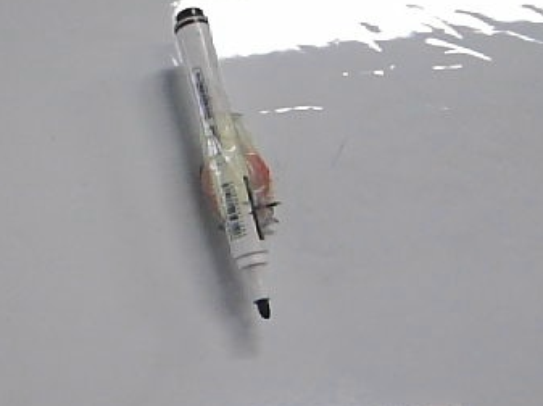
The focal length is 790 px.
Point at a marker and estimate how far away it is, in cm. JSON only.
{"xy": [236, 178], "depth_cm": 32.3}
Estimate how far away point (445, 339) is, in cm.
33.4
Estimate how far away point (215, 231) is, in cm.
34.3
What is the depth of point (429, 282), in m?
0.34
